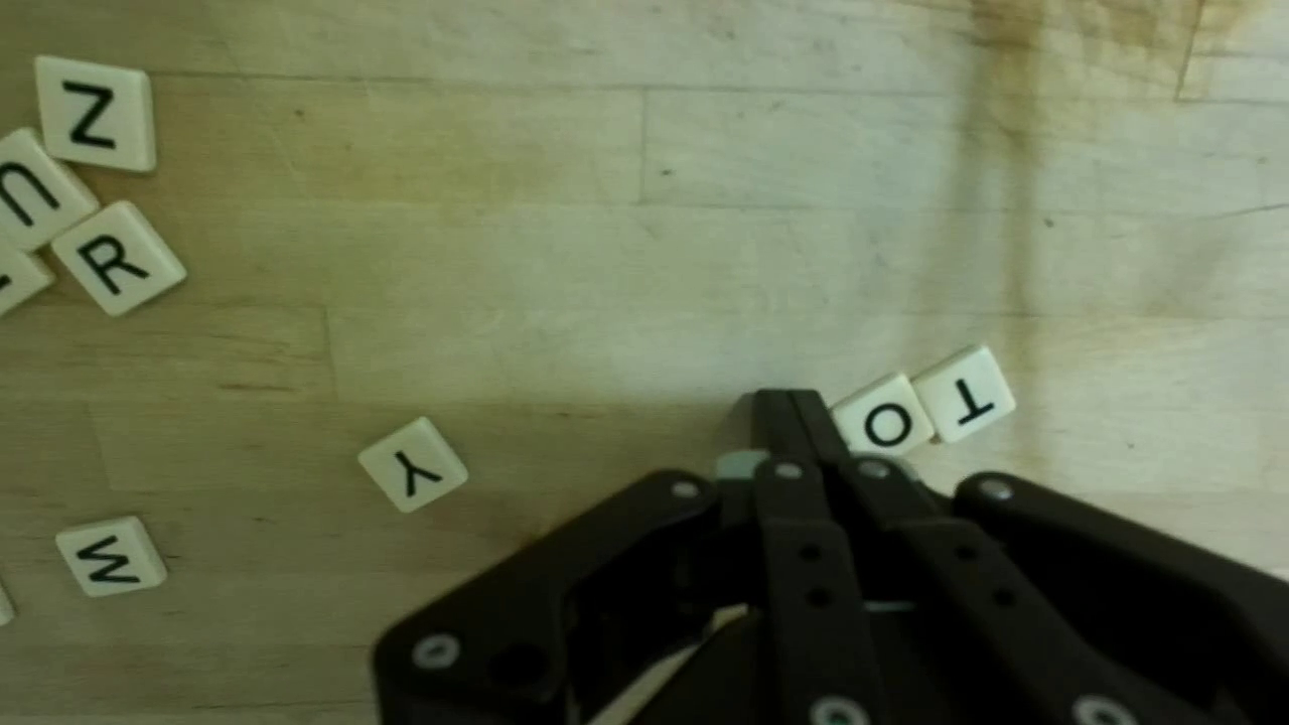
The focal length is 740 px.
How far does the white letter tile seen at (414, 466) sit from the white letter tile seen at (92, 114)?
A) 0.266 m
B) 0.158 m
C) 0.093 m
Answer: C
